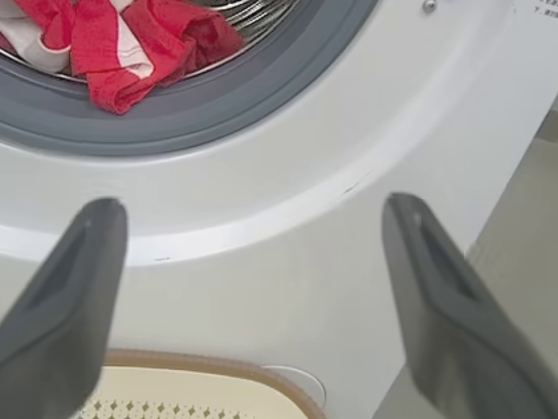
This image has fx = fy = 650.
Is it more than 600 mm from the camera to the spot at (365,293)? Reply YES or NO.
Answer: NO.
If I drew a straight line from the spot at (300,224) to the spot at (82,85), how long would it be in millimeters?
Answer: 165
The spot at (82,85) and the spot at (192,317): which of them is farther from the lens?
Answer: spot at (192,317)
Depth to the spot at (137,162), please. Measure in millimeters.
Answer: 395
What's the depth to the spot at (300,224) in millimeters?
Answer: 419
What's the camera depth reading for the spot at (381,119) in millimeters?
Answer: 390
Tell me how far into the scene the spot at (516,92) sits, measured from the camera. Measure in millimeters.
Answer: 374
